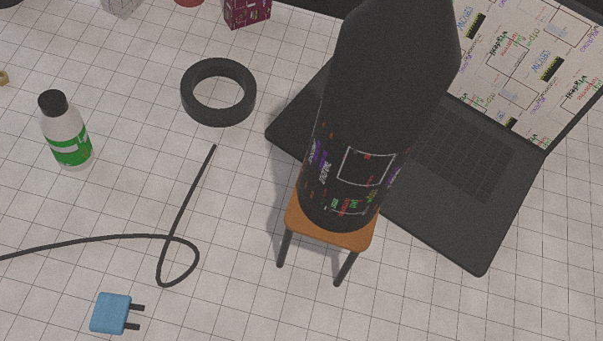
direct distance the spot at pixel (316, 250)–the plug @ (113, 313): 0.252 m.
the plug @ (113, 313) depth value: 0.620 m.
sensor-to-bottle @ (64, 131) distance: 0.643 m.
camera-nearest of the spot at pixel (295, 165) and the spot at pixel (214, 318): The spot at pixel (214, 318).
depth at the spot at pixel (316, 250): 0.708 m.
nearer item, the spot at pixel (534, 138) vs the spot at pixel (364, 246): The spot at pixel (364, 246).
